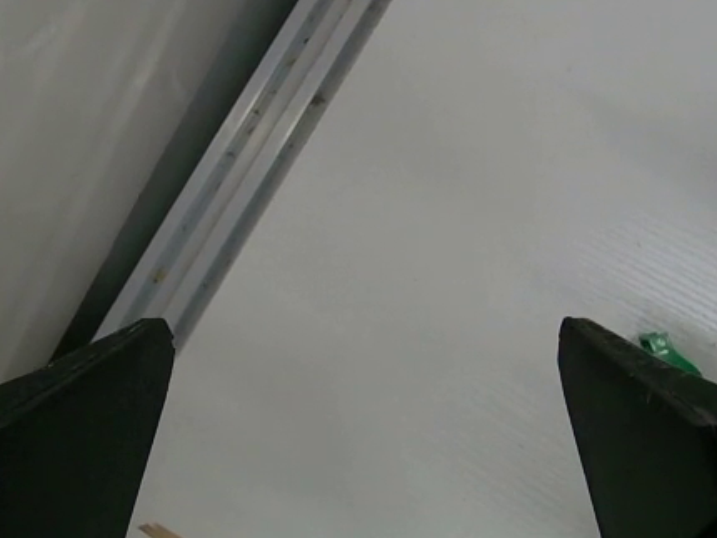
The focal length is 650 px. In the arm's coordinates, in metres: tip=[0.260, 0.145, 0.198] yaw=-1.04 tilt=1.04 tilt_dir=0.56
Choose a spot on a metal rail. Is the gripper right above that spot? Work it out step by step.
Metal rail: at (280, 119)
Where the gripper would land: (394, 347)
Gap right in the picture ~ -0.065 m
Gap up in the picture ~ 0.131 m
Picture right, in the arm's axes = (cos(yaw), sin(yaw)) = (cos(-1.04), sin(-1.04)) = (0.506, -0.862)
Picture up, in the arm's axes = (-sin(yaw), cos(yaw)) = (0.862, 0.506)
Move = gap right * picture right + gap up * picture up = -0.065 * (0.506, -0.862) + 0.131 * (0.862, 0.506) = (0.080, 0.122) m
Target = tip + move = (0.260, 0.145) + (0.080, 0.122) = (0.340, 0.267) m
Distance to move = sqrt(0.080**2 + 0.122**2) = 0.146 m
Lined up (within 0.02 m)? 0.146 >= 0.02, so no
